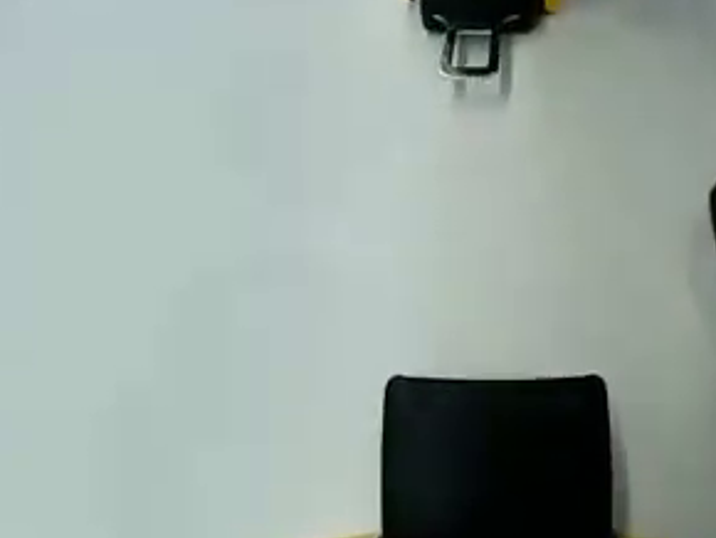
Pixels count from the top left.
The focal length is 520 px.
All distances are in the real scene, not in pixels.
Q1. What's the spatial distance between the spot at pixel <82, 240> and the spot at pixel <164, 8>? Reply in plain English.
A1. I get 6.5 inches.

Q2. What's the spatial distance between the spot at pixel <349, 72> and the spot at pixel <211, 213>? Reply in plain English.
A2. I get 3.2 inches.

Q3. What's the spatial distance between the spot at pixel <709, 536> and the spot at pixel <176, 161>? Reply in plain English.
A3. I get 9.3 inches.

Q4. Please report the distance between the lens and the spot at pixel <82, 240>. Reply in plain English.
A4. Roughly 8.3 inches.

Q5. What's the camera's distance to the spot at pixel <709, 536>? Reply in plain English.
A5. Estimated at 4.1 inches.

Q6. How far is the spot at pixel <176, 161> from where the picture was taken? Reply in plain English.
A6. I'd say 8.4 inches.

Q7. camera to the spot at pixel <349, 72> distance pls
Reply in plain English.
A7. That's 8.3 inches.

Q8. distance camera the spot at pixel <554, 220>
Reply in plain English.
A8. 6.3 inches or so.

